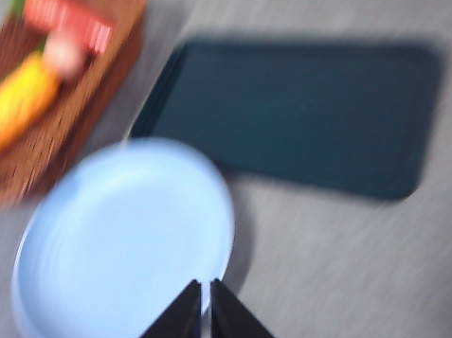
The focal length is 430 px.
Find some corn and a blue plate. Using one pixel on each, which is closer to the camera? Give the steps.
Corn: pixel (27, 93), depth ≈ 47.1 cm
Blue plate: pixel (137, 223), depth ≈ 38.5 cm
Compare the depths: 38.5 < 47.1
Closer to the camera: blue plate
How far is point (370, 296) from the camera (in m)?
0.292
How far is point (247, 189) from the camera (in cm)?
36.4
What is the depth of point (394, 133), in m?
0.339
